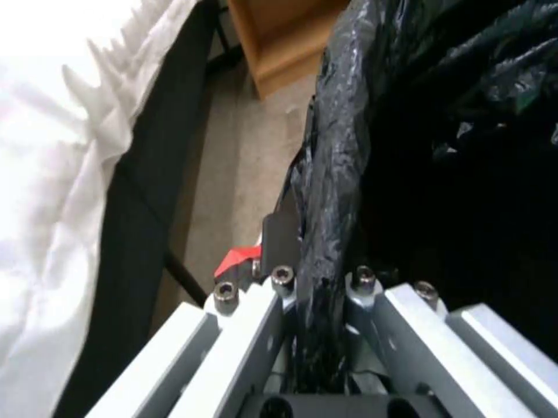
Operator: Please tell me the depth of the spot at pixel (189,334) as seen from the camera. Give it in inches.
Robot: Around 3.0 in.
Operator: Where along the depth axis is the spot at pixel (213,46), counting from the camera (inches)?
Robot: I'd say 51.6 in.
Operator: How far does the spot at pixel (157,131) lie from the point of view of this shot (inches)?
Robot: I'd say 20.4 in.
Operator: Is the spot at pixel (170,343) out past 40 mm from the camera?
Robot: yes
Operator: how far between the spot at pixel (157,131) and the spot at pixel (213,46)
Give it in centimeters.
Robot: Approximately 91.8 cm.
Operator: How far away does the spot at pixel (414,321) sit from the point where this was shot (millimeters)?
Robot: It's roughly 74 mm from the lens.
